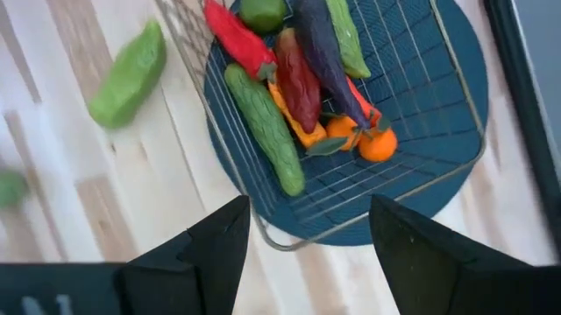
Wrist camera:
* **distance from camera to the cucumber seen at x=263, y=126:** 32.1 cm
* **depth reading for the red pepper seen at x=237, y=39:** 30.9 cm
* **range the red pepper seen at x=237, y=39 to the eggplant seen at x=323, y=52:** 9.6 cm
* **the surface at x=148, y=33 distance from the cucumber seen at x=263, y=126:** 16.1 cm
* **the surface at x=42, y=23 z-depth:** 32.7 cm
